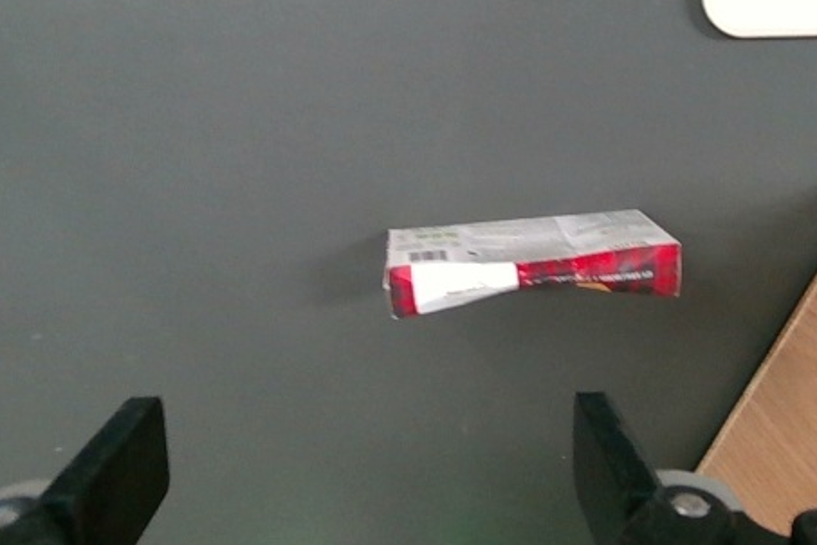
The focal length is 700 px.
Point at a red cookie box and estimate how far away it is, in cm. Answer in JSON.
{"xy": [532, 262], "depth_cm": 49.9}
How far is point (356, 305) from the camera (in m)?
0.613
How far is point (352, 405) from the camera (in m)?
0.635
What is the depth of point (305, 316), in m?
0.614
